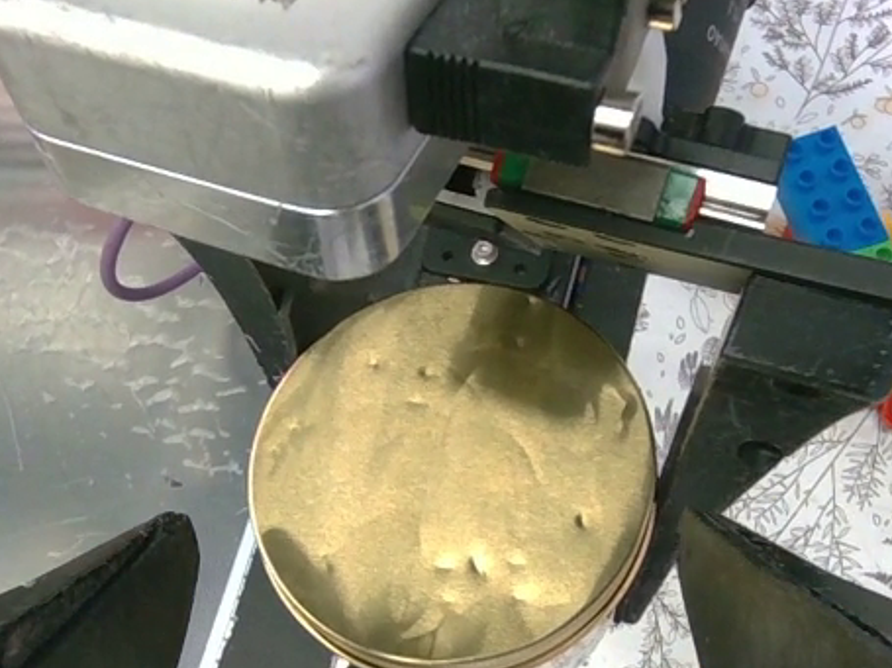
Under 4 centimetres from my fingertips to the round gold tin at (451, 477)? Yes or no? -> Yes
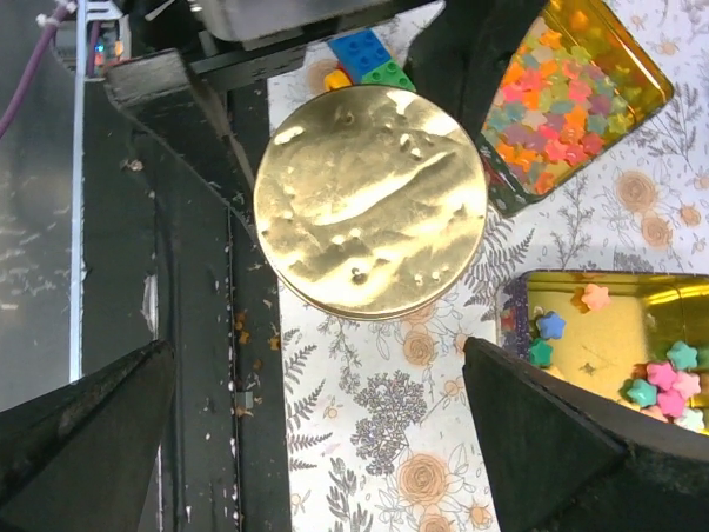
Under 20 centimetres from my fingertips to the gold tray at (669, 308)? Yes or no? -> No
